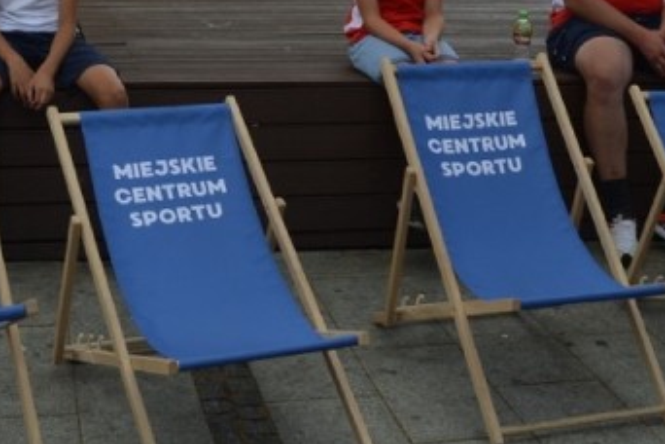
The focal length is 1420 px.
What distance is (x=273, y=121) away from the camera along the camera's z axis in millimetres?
6140

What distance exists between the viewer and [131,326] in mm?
5342

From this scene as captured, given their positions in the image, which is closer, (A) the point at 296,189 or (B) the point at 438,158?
(B) the point at 438,158

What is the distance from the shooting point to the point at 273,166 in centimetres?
621

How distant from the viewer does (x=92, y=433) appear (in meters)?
4.44

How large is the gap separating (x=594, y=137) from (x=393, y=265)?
1348 mm

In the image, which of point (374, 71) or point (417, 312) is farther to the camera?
point (374, 71)

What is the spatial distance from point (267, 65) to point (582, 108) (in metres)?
1.45

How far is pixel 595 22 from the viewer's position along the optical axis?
6160 mm

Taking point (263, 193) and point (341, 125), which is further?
point (341, 125)

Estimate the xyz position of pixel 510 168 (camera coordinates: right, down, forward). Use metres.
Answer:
(0.65, -0.20, 5.19)

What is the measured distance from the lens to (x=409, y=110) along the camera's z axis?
16.9 ft

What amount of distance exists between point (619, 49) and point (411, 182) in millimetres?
1498

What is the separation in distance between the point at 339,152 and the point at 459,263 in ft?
5.21

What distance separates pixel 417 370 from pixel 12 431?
1409 mm

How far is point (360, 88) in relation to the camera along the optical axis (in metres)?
6.16

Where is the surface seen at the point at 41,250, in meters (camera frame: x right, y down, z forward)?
(-1.22, 0.12, 6.10)

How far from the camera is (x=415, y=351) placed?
5231 millimetres

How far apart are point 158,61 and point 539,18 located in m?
3.02

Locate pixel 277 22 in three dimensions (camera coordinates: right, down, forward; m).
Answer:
(-0.31, -1.12, 7.96)

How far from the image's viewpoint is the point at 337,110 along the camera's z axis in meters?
6.18
